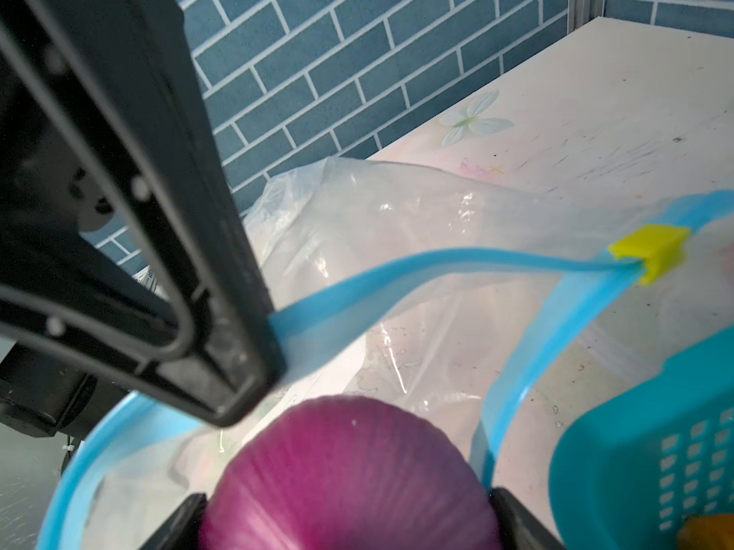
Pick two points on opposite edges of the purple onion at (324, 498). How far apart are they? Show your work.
Actual span ≈ 6.3 cm
Endpoints: (210, 498), (489, 498)
Span in pixels = 489 - 210 = 279 px
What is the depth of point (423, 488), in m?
0.070
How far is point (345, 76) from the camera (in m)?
0.500
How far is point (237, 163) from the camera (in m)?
0.544
